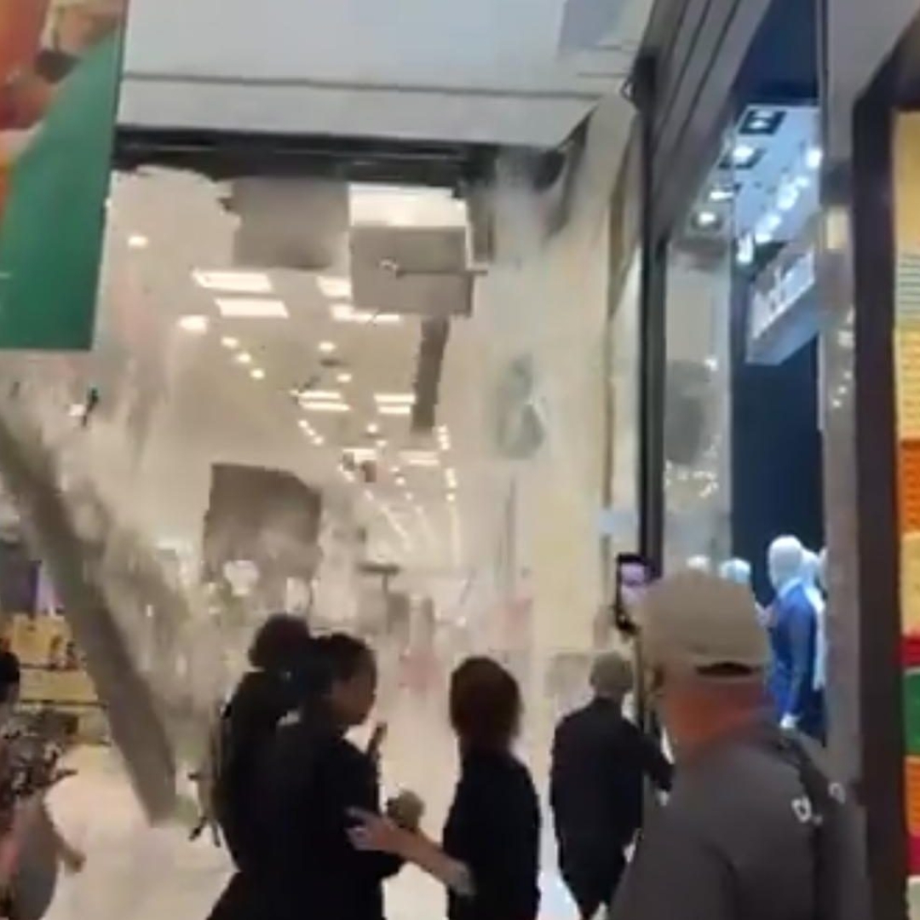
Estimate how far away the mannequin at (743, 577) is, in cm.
565.6
